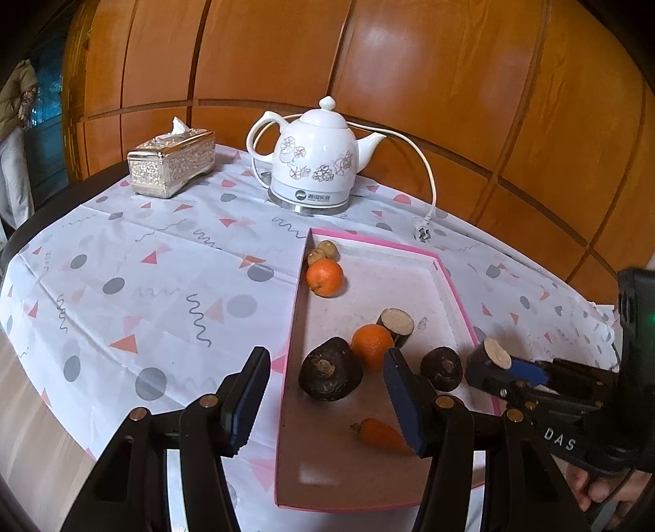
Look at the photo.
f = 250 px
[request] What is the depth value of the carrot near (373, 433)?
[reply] around 15.4 cm
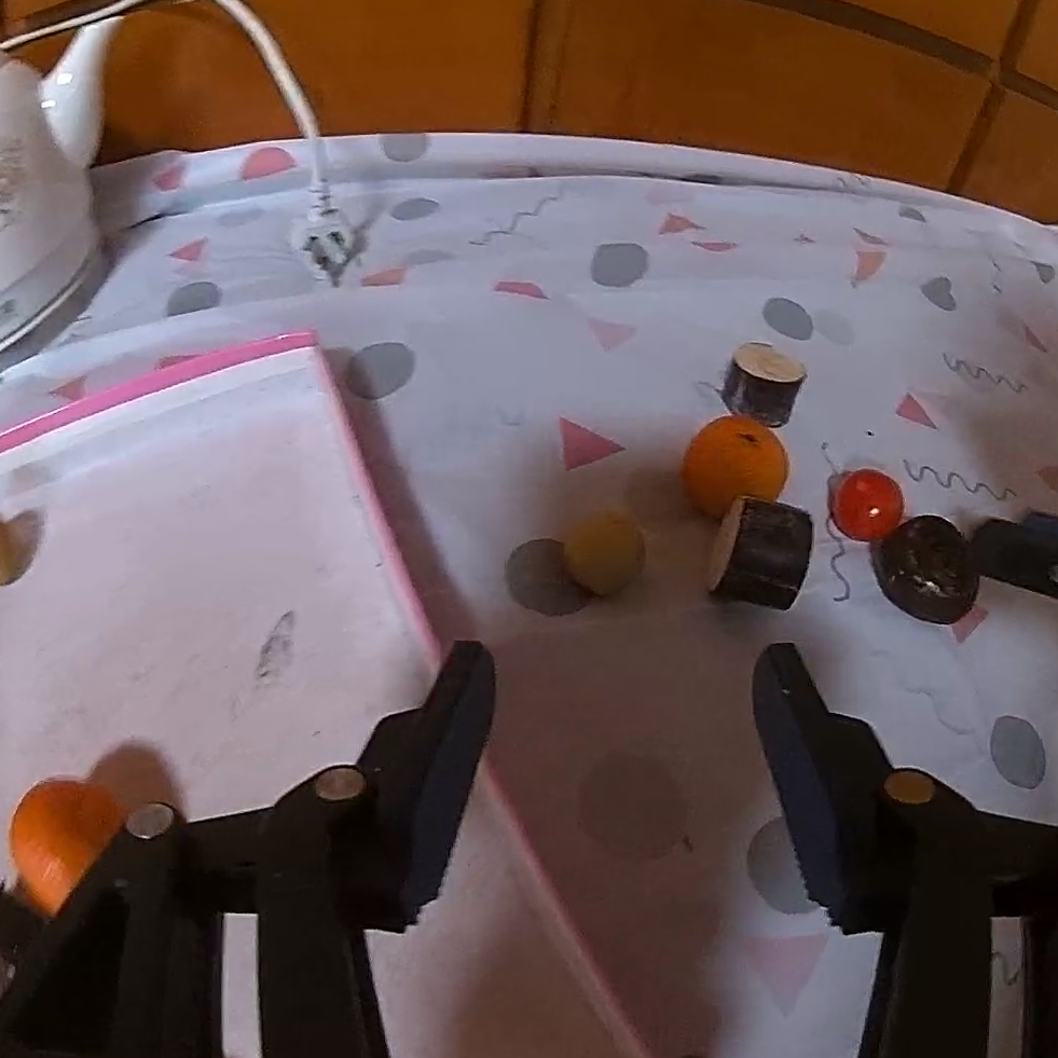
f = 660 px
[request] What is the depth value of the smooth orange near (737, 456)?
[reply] around 23.2 cm
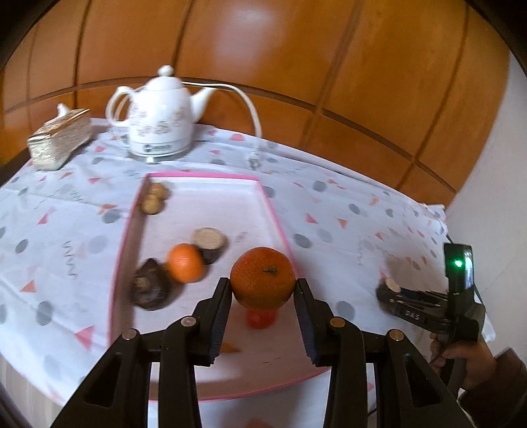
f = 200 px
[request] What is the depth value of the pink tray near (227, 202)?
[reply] around 31.0 cm
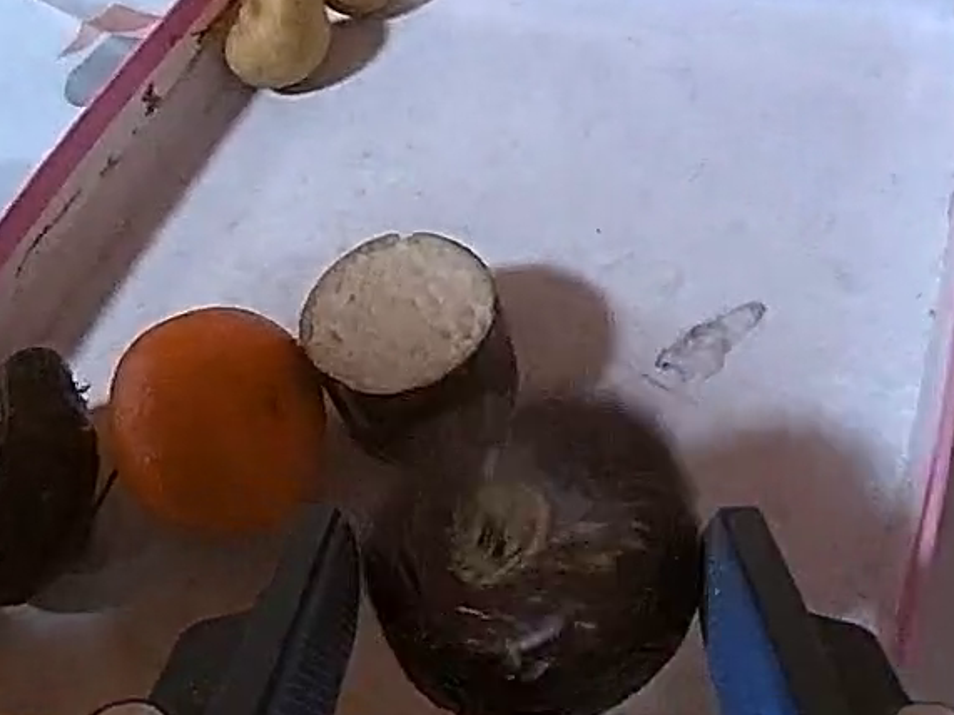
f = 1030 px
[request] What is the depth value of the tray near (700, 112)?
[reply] around 22.8 cm
